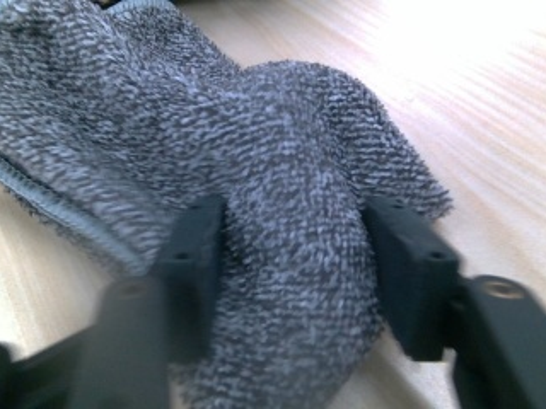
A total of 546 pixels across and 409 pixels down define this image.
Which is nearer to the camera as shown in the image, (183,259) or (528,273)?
(183,259)

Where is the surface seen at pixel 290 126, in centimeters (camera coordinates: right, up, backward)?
(0.5, 2.1, -10.1)

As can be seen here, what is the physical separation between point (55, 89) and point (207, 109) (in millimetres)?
51

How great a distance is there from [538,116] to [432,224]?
0.080 metres

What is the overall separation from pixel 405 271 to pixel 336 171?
1.39 inches

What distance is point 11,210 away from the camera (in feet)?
0.428

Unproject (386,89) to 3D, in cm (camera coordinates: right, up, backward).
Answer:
(4.7, 4.8, -15.4)

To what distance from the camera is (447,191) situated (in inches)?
4.45

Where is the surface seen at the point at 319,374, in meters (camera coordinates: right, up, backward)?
(0.010, -0.035, -0.076)

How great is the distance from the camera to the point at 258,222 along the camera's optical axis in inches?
3.53

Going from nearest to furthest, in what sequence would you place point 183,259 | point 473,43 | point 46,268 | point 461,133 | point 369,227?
1. point 183,259
2. point 369,227
3. point 46,268
4. point 461,133
5. point 473,43

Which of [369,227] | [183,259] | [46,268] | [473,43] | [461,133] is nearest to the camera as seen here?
[183,259]

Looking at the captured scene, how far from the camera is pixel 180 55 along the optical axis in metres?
0.151

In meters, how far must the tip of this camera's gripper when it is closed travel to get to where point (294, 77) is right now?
0.046

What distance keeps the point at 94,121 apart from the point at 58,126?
0.035ft

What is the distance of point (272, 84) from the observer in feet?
0.375

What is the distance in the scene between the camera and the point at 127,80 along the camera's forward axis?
11.4cm

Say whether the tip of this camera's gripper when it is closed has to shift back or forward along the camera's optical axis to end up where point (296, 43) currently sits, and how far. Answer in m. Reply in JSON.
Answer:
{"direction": "forward", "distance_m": 0.063}

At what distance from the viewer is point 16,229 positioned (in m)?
0.126

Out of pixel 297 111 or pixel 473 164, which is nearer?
pixel 297 111

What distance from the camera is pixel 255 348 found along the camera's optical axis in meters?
0.078

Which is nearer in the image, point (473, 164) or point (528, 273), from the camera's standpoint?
point (528, 273)

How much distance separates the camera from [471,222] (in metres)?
0.119

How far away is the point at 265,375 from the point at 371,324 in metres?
0.026

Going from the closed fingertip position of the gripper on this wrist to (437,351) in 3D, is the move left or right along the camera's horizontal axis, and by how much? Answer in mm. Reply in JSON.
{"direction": "right", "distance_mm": 27}

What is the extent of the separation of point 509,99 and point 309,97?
9.0cm

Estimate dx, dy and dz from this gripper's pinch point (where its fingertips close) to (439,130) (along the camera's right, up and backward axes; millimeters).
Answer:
(57, 34, -28)
